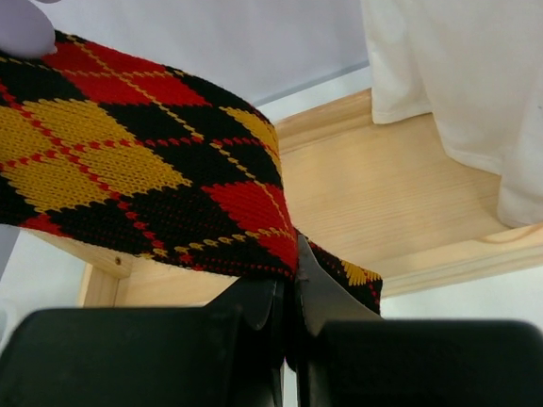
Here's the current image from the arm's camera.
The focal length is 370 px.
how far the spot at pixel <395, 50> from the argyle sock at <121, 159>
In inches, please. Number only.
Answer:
13.7
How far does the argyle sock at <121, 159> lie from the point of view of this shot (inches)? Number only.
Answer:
3.9
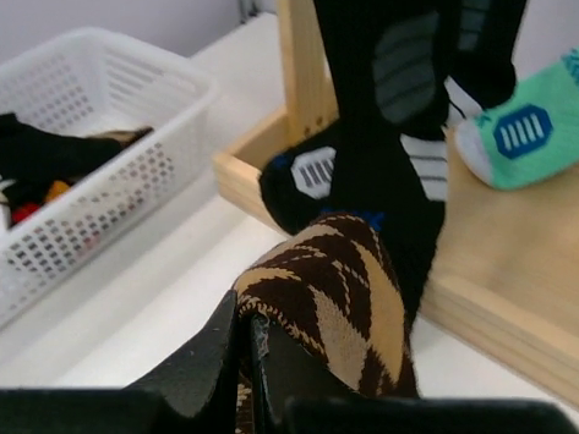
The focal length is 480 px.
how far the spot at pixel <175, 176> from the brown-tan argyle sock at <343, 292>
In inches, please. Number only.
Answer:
14.6
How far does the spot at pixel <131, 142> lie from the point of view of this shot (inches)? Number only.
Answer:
20.8
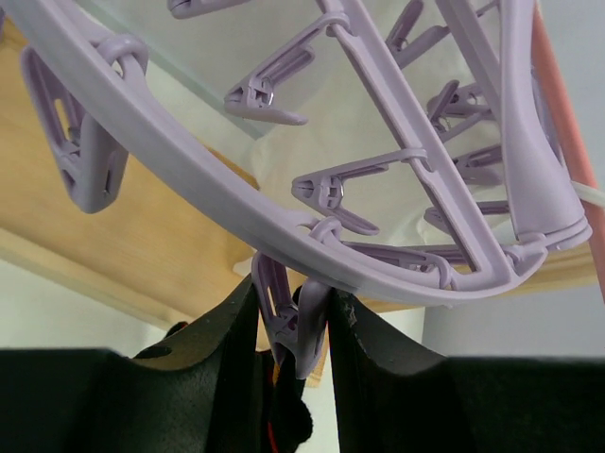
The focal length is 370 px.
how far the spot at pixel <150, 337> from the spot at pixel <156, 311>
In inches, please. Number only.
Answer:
2.2
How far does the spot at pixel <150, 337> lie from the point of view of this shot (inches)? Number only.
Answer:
17.5
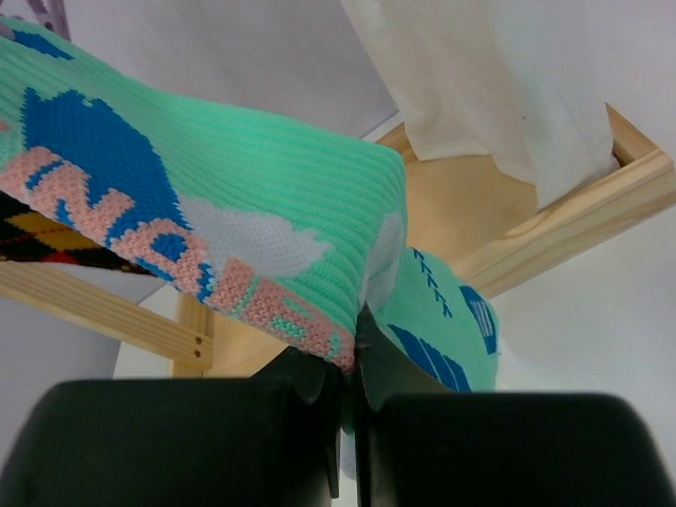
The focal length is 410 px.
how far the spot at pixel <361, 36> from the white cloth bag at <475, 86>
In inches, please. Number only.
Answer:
4.8
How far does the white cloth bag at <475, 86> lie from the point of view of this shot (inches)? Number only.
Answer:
14.7
